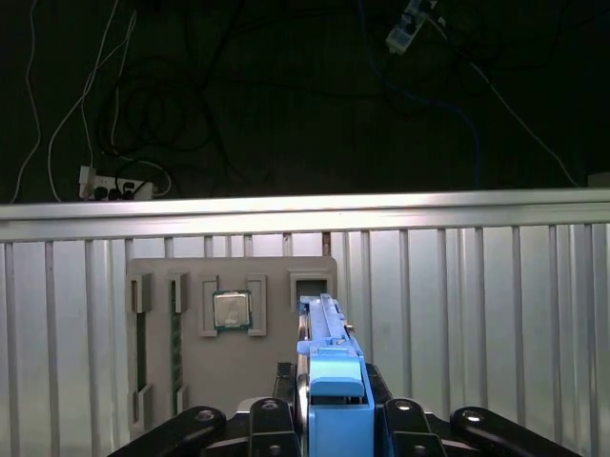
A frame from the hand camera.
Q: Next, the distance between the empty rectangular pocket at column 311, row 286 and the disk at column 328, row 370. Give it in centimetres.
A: 24.6 cm
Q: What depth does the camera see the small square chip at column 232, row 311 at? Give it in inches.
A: 14.1 in
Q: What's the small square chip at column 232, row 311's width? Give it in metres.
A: 0.035 m
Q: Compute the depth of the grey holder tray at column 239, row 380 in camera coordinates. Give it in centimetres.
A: 36.9 cm
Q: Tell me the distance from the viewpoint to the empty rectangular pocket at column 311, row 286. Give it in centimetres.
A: 37.1 cm
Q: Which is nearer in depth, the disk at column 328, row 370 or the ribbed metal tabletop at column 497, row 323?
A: the disk
